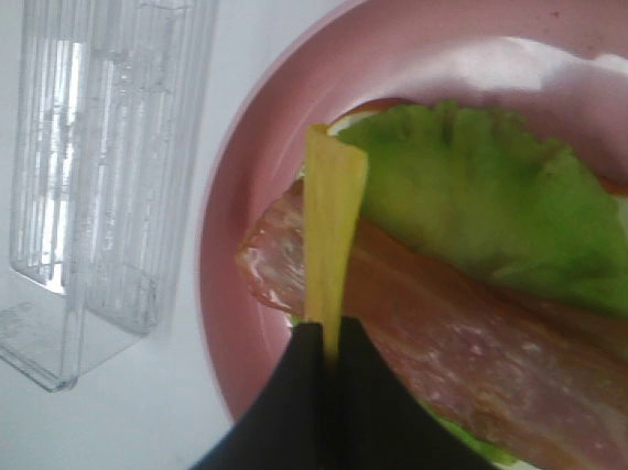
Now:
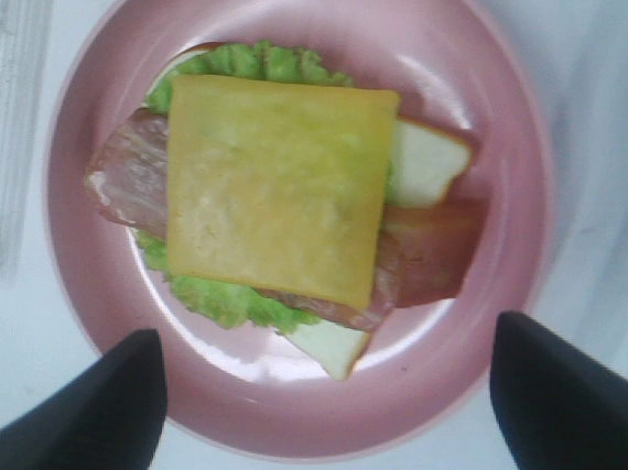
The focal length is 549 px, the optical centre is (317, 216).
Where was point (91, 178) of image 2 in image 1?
[245, 256]
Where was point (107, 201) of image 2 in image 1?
[260, 282]
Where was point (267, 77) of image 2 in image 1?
[452, 146]
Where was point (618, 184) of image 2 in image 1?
out of view
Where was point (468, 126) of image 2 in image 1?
out of view
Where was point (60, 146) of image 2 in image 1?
[213, 218]
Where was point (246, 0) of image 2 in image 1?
[424, 47]
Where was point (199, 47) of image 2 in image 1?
[370, 107]
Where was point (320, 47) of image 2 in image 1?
[519, 100]
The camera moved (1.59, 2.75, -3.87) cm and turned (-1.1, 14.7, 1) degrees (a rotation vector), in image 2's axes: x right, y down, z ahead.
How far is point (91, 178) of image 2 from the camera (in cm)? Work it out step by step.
Same point in image 1: (245, 256)
Lens distortion: small
Without the rotation = (245, 256) rotated by (1.1, -14.7, -1) degrees = (94, 250)
Shift in y = 250 - 178 = 72 px
Pixels from centre = 250 - 216 = 34 px
Depth = (focal length × move down - pixels from centre × move ahead) / shift = (549 × 2.75 - 34 × (-3.87)) / 72 = (1509.75 - (-131.58)) / 72 = 1641.33 / 72 = 22.8 cm
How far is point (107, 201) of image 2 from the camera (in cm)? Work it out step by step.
Same point in image 1: (260, 282)
Lens distortion: small
Without the rotation = (260, 282) rotated by (1.1, -14.7, -1) degrees = (112, 277)
Shift in y = 277 - 201 = 76 px
Pixels from centre = 277 - 216 = 61 px
Depth = (focal length × move down - pixels from centre × move ahead) / shift = (549 × 2.75 - 61 × (-3.87)) / 76 = (1509.75 - (-236.07)) / 76 = 1745.82 / 76 = 23.0 cm
